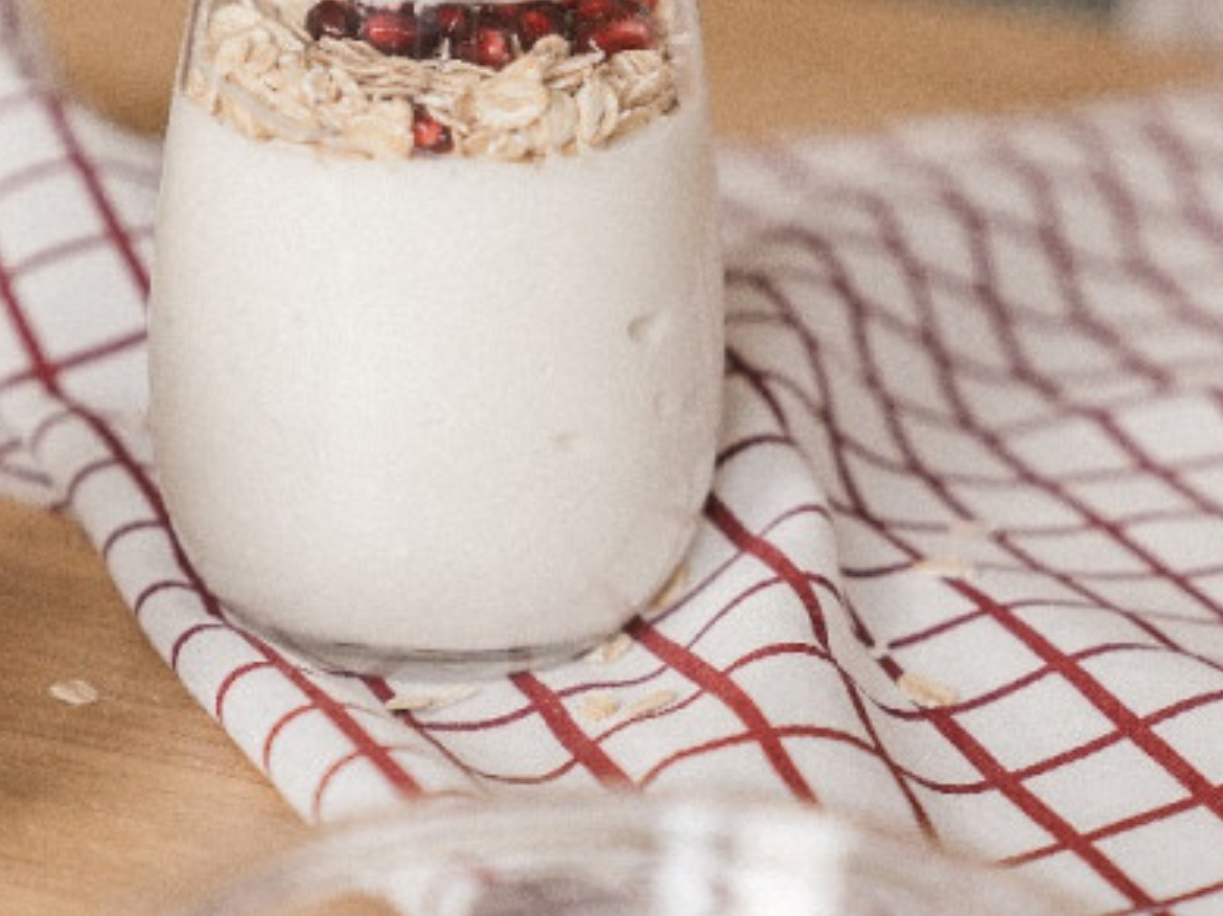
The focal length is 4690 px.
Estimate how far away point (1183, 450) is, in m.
0.786
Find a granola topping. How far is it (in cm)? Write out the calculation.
Pixel: (437, 61)
Edge pixels: (192, 67), (669, 61)
Apparent size = √((669 - 192)² + (67 - 61)²) = 477 px
Actual size ≈ 6.7 cm
Depth = focal length × actual size / apparent size = 4690 × 6.7 / 477 = 65.9 cm
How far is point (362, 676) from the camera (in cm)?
68.1
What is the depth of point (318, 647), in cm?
68.1
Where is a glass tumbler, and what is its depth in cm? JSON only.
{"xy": [440, 265], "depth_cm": 65.8}
